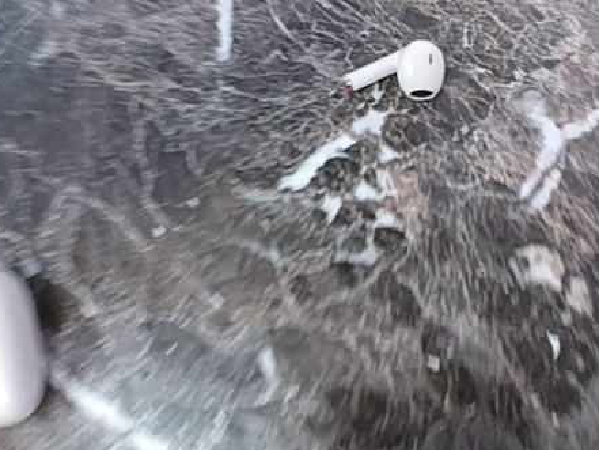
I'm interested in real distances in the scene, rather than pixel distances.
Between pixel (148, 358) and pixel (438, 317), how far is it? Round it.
Just about 0.09m.
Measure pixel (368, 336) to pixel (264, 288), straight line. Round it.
0.03m
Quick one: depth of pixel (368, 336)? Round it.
It's roughly 0.12m from the lens.
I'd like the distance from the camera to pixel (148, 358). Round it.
Approximately 0.13m.
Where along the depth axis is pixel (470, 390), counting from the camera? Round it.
Approximately 0.12m.
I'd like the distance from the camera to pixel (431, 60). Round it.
It's about 0.13m away.
